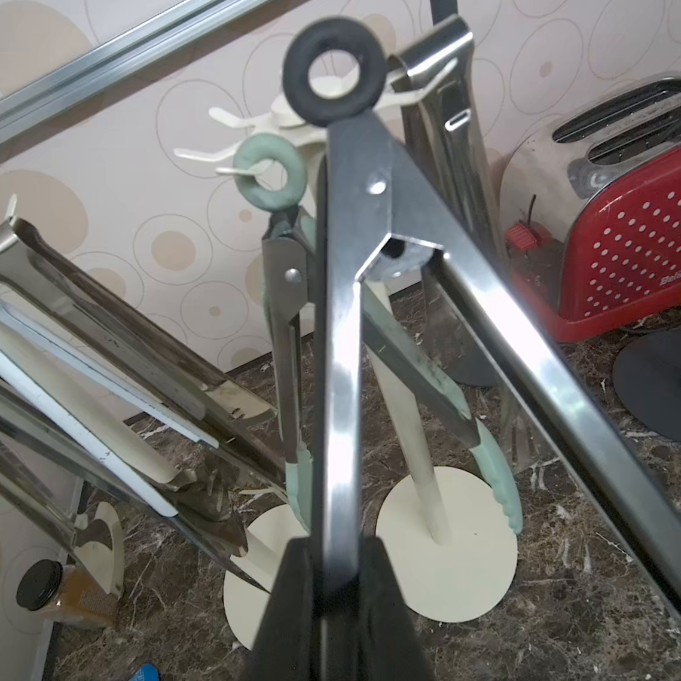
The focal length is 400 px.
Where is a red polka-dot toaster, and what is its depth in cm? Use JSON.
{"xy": [619, 210], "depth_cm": 38.4}
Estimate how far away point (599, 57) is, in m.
0.547
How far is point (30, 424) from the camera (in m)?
0.185
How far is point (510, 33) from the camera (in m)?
0.503
